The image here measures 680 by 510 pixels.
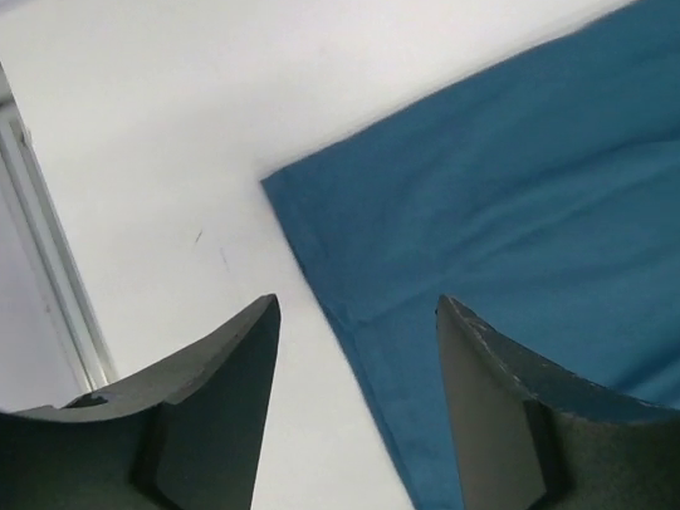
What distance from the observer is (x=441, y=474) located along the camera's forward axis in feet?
1.192

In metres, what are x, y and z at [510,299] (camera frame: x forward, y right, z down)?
(0.343, 0.119, 0.032)

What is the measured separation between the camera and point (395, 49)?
336 millimetres

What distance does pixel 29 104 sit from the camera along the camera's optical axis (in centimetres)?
37.6

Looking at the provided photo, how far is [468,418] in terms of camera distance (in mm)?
107

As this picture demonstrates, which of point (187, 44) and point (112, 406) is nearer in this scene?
point (112, 406)

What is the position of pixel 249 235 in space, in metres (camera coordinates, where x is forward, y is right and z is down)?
(0.366, -0.067, -0.014)

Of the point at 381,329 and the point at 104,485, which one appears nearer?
the point at 104,485

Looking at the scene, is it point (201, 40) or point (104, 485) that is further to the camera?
point (201, 40)

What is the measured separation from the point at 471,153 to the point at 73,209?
0.301m

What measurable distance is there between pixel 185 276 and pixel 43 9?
0.722 feet

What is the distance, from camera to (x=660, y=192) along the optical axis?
0.324 metres

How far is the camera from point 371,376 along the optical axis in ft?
1.192

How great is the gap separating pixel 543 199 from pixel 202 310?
261 millimetres

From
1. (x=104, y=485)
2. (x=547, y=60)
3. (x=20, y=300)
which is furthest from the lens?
(x=20, y=300)

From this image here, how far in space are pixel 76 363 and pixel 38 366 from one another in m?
0.026

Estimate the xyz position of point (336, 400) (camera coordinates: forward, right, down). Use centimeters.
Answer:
(37.3, -0.4, 10.9)

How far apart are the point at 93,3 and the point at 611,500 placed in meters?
0.423

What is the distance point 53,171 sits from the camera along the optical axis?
1.257 feet

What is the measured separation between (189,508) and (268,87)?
32.0 cm

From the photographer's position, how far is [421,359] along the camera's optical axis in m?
0.357

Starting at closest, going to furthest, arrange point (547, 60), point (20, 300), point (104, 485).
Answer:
1. point (104, 485)
2. point (547, 60)
3. point (20, 300)

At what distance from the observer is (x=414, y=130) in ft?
1.116
